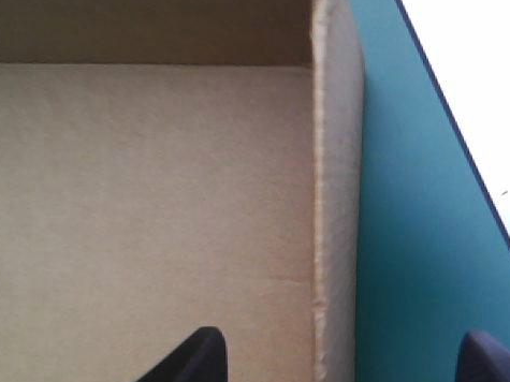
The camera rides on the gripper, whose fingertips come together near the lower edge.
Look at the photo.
**Question:** With 6 centimeters more along my pointing direction, would I still be short of the teal-green cover at (x=422, y=264)?
**Answer:** yes

**Question:** I need to center on the teal-green cover at (x=422, y=264). Shift left or right?
**Answer:** right

